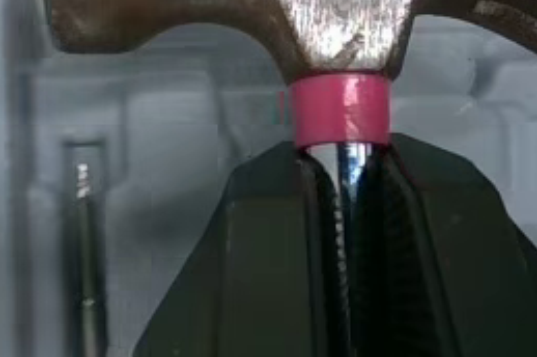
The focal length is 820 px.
Guess how far the pink bit strip at [336, 106] is from the lens. Answer in m.
In this image, the depth of the pink bit strip at [336, 106] is roughly 0.097 m.
Give me the longest visible dimension of the pink bit strip at [336, 106]. Answer in m.
The longest measurement of the pink bit strip at [336, 106] is around 0.012 m.
